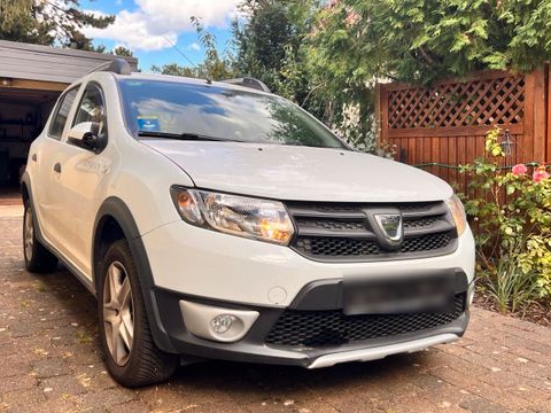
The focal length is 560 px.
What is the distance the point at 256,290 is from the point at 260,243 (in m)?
0.20

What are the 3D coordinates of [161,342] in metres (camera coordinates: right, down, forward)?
(-0.50, 0.60, 2.48)

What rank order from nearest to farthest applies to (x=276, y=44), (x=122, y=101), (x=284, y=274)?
1. (x=284, y=274)
2. (x=122, y=101)
3. (x=276, y=44)

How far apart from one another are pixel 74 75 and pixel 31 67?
875mm

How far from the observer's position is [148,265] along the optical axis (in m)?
2.52

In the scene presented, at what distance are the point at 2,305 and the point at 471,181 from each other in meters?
4.12

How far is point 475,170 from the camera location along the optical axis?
501cm

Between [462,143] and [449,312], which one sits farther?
[462,143]

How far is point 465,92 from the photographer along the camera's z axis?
18.2 feet

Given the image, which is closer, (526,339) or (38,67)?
(526,339)

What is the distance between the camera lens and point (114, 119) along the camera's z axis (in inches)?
129

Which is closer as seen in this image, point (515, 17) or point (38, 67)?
point (515, 17)

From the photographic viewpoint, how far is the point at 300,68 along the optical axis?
9193 millimetres

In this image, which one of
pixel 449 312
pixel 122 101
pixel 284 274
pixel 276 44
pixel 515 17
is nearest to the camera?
pixel 284 274

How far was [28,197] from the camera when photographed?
16.7 ft

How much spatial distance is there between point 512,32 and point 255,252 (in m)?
3.90

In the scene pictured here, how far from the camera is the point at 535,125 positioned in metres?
4.91

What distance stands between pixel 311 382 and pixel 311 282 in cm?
82

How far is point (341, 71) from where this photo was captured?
20.2 ft

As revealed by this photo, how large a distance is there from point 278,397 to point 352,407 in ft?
1.19

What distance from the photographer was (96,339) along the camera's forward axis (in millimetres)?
3517

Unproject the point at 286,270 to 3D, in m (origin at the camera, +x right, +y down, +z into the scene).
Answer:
(0.05, 0.26, 2.34)

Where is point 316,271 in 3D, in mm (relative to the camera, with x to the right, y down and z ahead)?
(171, 272, 2368)
